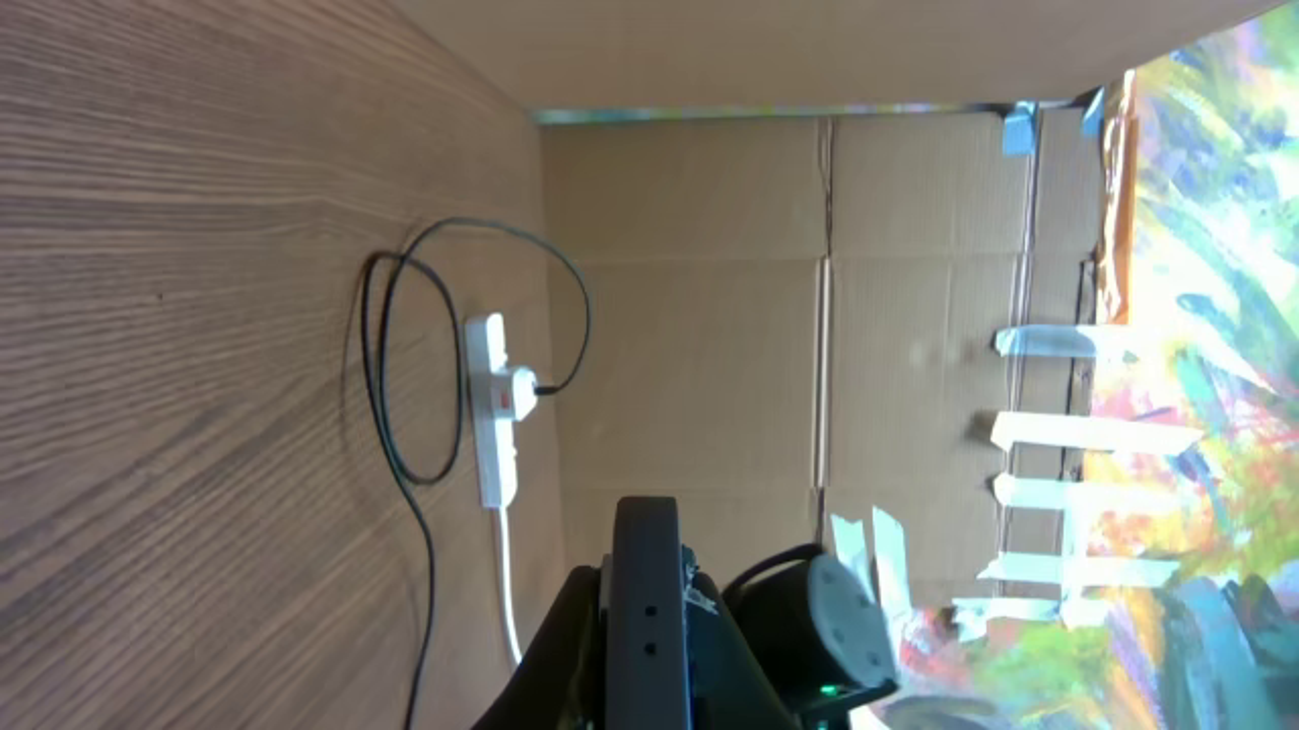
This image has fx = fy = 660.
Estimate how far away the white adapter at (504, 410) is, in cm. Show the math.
Real size ≈ 20.4 cm
Opposite edges: (497, 313), (511, 499)
Size in the image = √((511 - 497)² + (499 - 313)²) = 187 px
Depth = focal length × real size / size in the image = 660 × 20.4 / 187 = 72.0 cm
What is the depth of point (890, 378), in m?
1.04
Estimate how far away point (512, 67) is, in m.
0.70
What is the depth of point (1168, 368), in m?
1.01
